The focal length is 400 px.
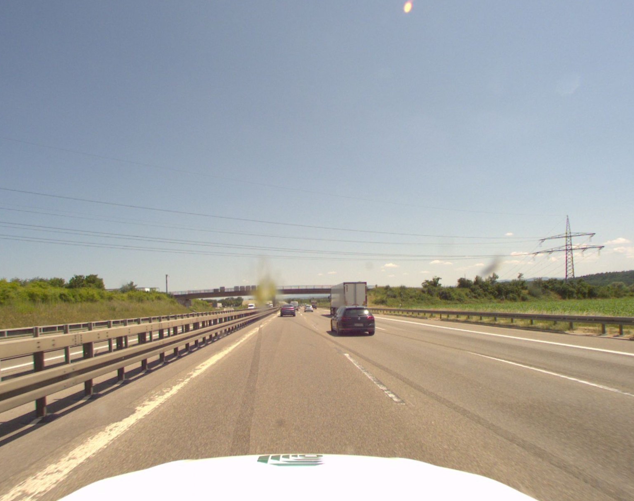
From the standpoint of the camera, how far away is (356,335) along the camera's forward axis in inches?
685

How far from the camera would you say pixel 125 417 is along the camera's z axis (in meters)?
5.03

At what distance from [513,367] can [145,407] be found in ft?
25.3

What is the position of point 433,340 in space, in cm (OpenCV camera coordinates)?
(450, 352, 1586)

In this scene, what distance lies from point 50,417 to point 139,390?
1.83m

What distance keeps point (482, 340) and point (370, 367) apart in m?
7.92

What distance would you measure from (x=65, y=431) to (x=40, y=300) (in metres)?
54.2

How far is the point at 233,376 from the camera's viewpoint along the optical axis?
8275mm

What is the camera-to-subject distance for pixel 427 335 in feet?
61.4

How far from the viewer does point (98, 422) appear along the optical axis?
4.90 meters

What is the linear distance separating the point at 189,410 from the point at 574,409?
5.36 metres

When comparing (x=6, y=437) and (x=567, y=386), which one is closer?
(x=6, y=437)

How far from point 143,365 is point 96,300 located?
6459 centimetres

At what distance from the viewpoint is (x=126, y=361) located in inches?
280

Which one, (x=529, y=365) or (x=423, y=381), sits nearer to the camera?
(x=423, y=381)

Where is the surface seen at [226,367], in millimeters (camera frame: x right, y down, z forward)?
(-2219, 2806, 9356)

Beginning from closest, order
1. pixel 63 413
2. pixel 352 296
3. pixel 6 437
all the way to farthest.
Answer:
pixel 6 437 < pixel 63 413 < pixel 352 296

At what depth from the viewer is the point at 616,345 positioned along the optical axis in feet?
44.4

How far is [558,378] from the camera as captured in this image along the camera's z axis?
788cm

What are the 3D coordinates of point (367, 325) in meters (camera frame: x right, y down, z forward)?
(2.12, 3.30, 17.58)

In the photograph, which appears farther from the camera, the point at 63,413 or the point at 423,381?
the point at 423,381

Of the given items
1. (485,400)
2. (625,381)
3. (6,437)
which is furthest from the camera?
(625,381)

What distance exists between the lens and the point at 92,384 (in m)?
7.38
